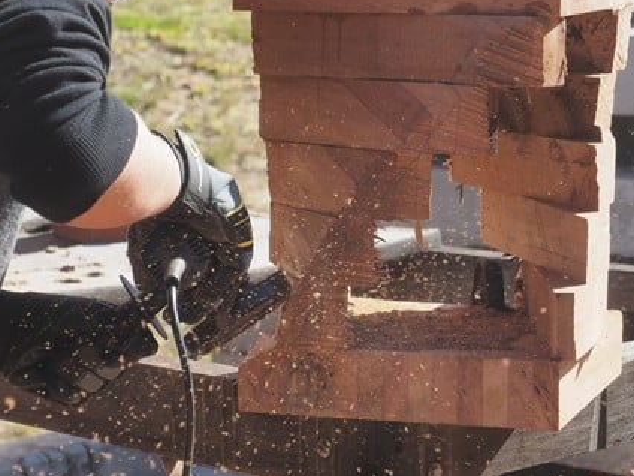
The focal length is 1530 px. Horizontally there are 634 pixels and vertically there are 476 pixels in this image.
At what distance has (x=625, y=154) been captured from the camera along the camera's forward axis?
485 centimetres

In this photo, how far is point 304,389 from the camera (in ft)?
7.25

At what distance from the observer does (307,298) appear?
2.19 metres

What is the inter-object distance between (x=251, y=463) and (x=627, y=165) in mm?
2687

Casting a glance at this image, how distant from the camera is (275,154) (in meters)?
2.23

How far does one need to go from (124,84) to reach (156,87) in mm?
180

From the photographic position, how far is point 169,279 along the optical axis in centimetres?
225

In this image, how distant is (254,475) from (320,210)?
50 cm

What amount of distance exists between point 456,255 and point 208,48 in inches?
233

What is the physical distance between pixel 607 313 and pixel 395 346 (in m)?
0.40

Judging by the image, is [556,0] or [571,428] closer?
[556,0]

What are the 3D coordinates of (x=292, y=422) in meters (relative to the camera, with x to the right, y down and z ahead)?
(-0.04, 0.29, 2.38)

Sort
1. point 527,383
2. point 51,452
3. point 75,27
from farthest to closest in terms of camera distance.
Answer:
point 51,452 > point 527,383 > point 75,27

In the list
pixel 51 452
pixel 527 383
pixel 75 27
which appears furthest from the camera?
pixel 51 452

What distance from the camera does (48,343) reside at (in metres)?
2.42

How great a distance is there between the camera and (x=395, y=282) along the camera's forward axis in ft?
12.0

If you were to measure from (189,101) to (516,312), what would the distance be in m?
6.35

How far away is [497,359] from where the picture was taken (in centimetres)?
216

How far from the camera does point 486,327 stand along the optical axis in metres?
2.37

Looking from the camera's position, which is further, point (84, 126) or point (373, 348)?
point (373, 348)

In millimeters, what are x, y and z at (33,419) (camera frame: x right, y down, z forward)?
(-497, 319, 2677)

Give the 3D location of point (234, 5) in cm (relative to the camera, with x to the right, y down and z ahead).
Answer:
(-12, -33, 216)
